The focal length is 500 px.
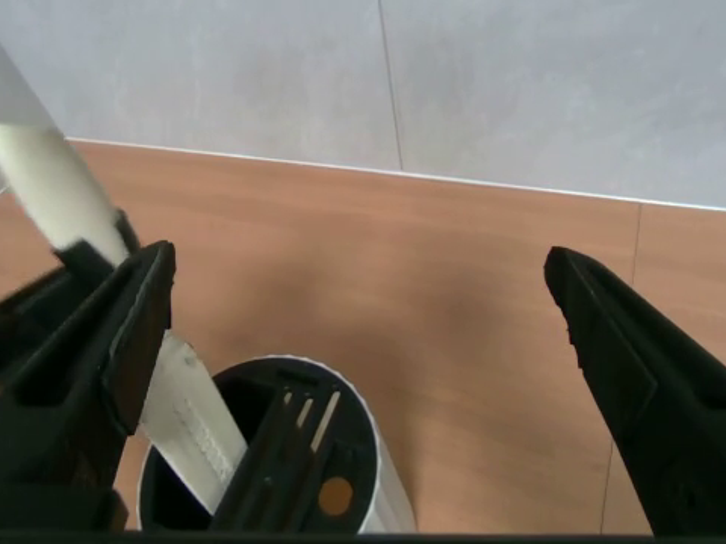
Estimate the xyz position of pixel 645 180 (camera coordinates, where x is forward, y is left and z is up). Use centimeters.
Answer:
(56.3, -30.7, 10.0)

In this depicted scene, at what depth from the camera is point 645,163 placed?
1.800ft

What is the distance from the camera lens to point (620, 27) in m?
0.464

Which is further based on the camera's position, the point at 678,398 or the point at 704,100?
the point at 704,100

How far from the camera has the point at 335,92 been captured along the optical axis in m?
0.626

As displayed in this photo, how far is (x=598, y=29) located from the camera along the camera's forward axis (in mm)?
471

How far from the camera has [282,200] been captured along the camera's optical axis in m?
0.692

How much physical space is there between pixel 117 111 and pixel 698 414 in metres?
0.920

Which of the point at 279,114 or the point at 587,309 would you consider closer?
the point at 587,309

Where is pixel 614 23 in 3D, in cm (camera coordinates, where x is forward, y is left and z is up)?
(46.3, -22.7, 22.6)

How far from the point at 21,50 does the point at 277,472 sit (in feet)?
2.936

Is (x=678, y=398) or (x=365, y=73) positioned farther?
(x=365, y=73)

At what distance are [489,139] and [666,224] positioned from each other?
212 millimetres

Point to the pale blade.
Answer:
[186,408]

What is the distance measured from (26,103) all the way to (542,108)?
884 mm

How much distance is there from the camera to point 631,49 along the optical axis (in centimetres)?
47.4

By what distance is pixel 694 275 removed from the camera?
1.741ft

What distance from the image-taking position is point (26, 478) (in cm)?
6.1
